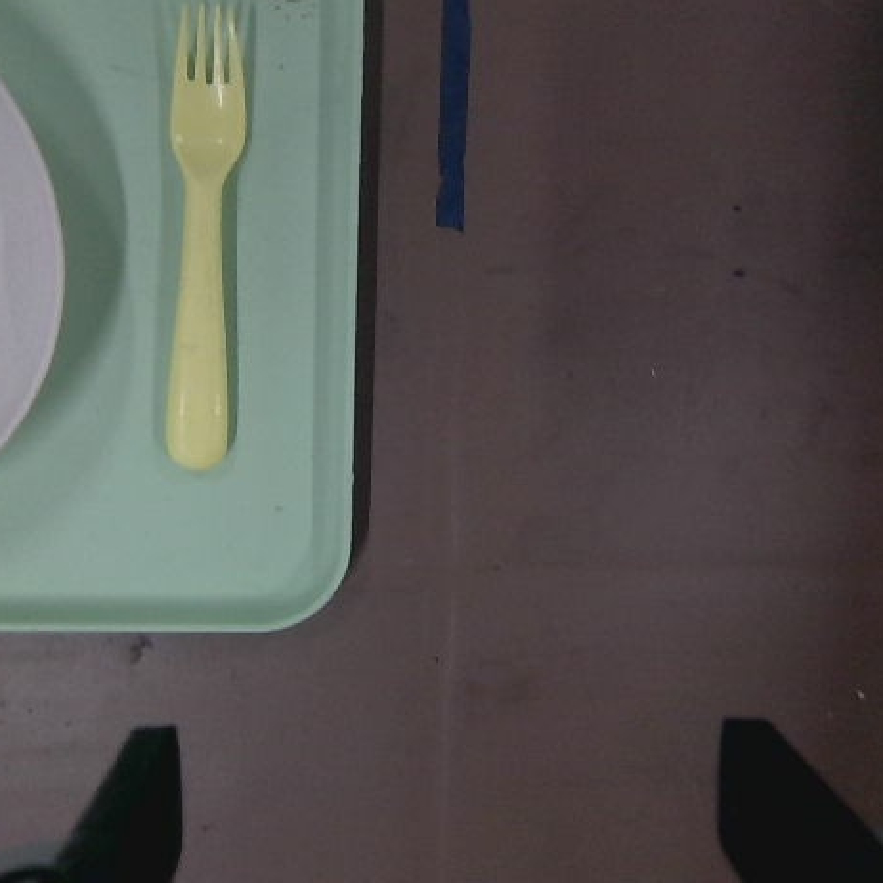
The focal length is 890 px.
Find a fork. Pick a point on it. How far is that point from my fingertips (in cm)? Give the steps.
Where the fingertips would meet: at (443, 744), depth ≈ 16.0 cm
Fork: at (207, 90), depth ≈ 30.4 cm
Forward = object depth − fingertip depth = 30.4 − 16.0 = 14.4 cm
Right of the fingertips ≈ -7.0 cm
Down from the fingertips ≈ -17.2 cm
Straight-line distance = √(forward² + right² + down²) = √(14.4² + (-7.0)² + (-17.2)²) = 23.5 cm
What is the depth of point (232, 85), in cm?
30.5
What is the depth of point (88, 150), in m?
0.31
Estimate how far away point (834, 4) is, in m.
0.32
